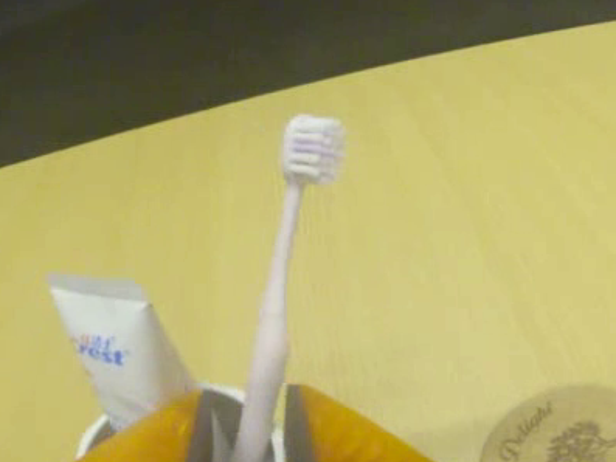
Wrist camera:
Depth of pixel (36, 162) minus depth of pixel (435, 165)?
About 0.198 meters further away.
Could you estimate how much farther pixel (329, 112) is from the camera than pixel (323, 237)?
About 0.157 meters further away.
Do you think pixel (456, 290) or pixel (481, 450) is closer to the camera?
Pixel (481, 450) is closer.
quick q: pixel (169, 419) under 0.06 meters from the cam?
No.
